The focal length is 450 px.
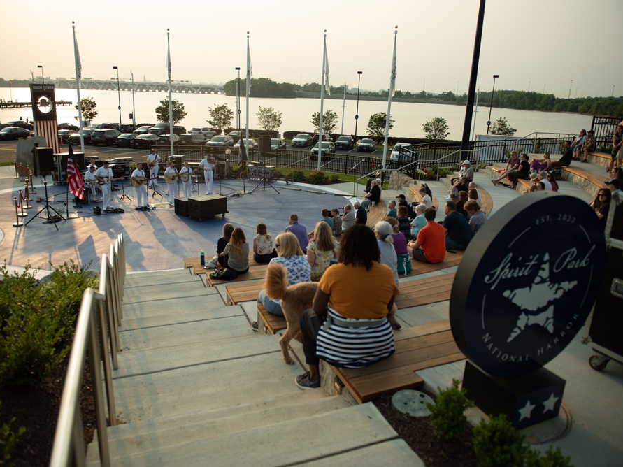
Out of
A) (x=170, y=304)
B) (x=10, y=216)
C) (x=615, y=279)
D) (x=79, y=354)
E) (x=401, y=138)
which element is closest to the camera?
(x=79, y=354)

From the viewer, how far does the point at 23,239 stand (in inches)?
543

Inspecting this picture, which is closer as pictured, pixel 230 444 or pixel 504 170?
pixel 230 444

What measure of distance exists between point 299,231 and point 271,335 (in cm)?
432

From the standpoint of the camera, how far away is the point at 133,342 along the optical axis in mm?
5701

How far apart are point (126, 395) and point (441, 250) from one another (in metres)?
6.09

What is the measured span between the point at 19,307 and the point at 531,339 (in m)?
4.85

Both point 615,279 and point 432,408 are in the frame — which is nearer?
point 432,408

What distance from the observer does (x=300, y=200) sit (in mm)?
20650

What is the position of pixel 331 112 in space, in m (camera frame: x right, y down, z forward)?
(2.71, -16.94, 63.22)

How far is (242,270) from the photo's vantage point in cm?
888

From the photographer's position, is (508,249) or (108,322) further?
(108,322)

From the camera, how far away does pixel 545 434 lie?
12.1ft

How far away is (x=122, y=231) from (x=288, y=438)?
1332 cm

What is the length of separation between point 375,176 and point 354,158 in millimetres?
10721

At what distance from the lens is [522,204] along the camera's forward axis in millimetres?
3280

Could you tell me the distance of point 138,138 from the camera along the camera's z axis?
42.1 metres

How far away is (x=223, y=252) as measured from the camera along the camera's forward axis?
9090 millimetres

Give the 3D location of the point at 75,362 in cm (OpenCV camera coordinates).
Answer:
(-111, 60, 209)

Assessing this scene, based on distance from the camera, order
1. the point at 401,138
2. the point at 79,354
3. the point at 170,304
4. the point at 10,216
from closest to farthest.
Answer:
the point at 79,354 → the point at 170,304 → the point at 10,216 → the point at 401,138

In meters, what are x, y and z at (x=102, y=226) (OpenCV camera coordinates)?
(-7.27, -0.26, 15.54)

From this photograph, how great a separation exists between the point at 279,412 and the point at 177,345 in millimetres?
2360

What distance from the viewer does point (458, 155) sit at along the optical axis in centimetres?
3092
